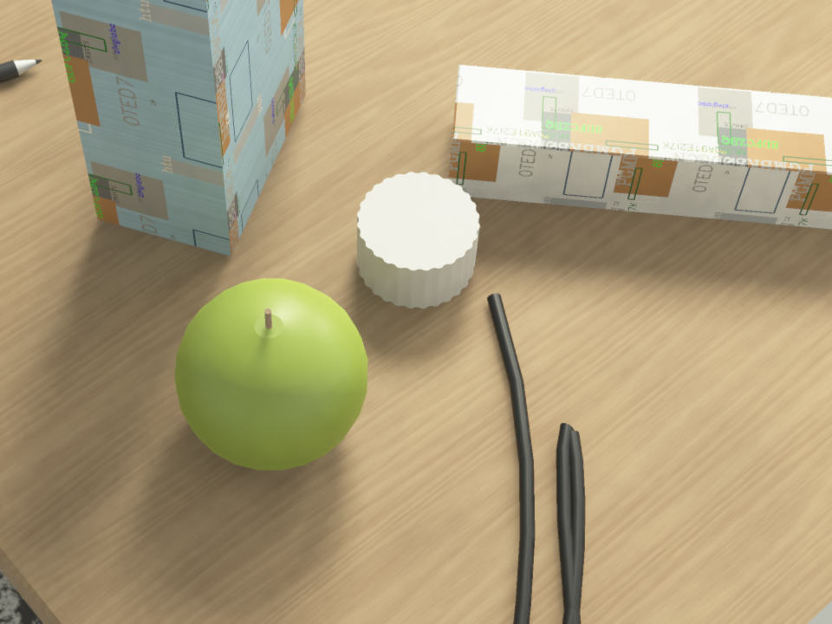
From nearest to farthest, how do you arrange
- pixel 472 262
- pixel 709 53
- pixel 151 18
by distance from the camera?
pixel 151 18
pixel 472 262
pixel 709 53

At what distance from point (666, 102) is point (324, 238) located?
161 mm

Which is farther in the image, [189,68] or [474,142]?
[474,142]

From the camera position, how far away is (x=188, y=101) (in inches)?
23.84

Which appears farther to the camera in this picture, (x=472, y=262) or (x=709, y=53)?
(x=709, y=53)

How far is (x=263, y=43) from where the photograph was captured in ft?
2.107

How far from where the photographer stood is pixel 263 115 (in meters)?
0.674

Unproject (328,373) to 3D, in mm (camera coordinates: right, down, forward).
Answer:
(-32, 23, 586)

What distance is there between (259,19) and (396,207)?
99mm

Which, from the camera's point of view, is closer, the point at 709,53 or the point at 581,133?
the point at 581,133

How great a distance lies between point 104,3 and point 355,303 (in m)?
0.172

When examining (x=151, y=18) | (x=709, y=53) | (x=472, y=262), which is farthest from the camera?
(x=709, y=53)

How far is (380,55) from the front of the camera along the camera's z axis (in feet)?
2.472

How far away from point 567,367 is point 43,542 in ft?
0.731

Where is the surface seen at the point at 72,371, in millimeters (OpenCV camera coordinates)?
(-141, 24, 651)

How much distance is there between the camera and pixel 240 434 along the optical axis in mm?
585

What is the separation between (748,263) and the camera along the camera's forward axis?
69.6cm

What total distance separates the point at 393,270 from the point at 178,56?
0.131 meters

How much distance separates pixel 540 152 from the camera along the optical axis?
0.679 m

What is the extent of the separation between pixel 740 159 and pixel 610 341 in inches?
3.77

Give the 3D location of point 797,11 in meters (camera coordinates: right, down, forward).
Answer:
(0.188, -0.148, 0.781)

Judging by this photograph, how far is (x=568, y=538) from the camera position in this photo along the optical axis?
2.008 feet

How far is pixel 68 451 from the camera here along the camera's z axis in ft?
2.069
